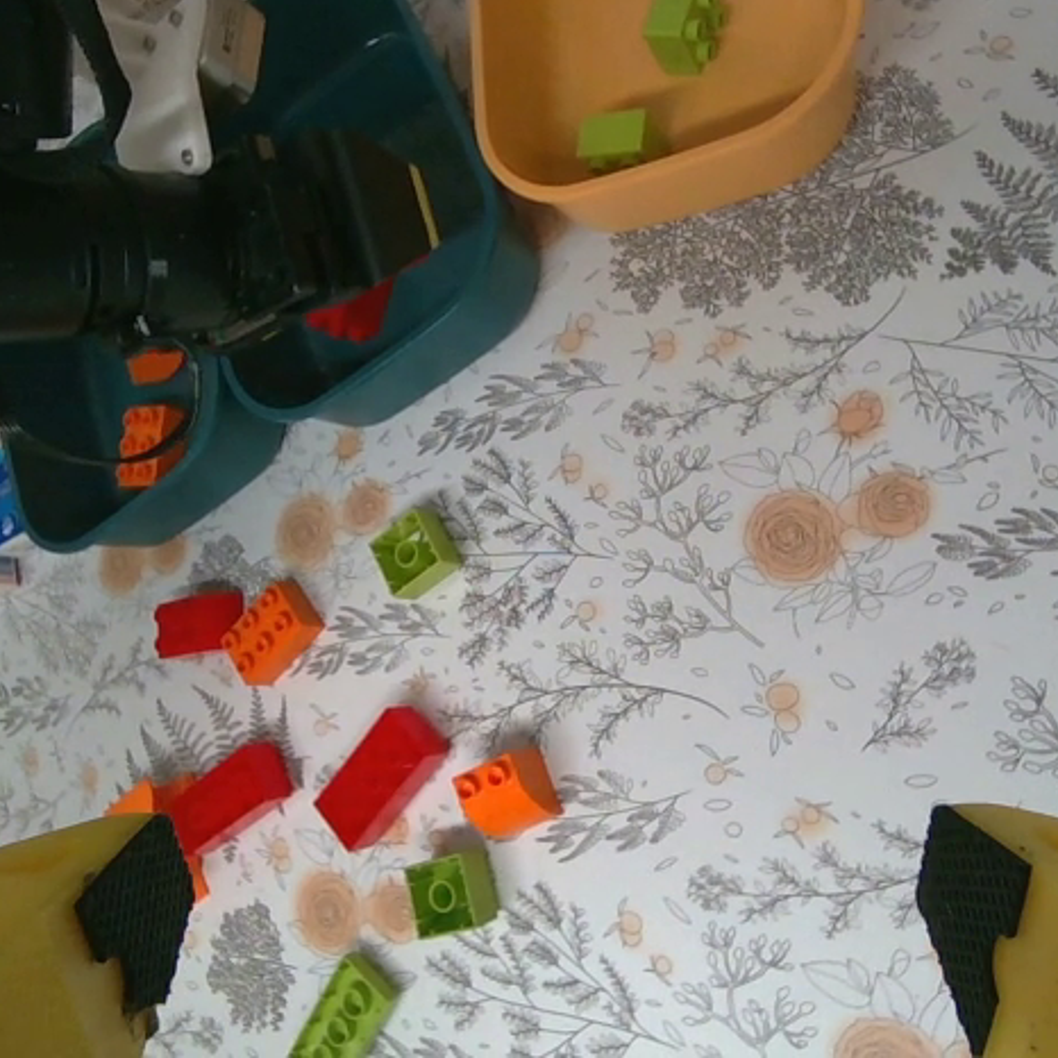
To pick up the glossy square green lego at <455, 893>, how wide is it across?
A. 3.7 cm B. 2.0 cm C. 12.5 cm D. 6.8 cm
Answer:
A
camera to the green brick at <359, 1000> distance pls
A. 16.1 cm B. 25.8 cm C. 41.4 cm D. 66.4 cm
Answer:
C
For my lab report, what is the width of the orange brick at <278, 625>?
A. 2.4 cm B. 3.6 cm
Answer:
B
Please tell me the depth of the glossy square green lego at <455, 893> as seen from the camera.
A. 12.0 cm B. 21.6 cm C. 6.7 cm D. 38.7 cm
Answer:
D
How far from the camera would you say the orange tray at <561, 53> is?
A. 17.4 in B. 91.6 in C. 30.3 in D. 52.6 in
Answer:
A
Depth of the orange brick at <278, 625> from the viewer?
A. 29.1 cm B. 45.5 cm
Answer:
B
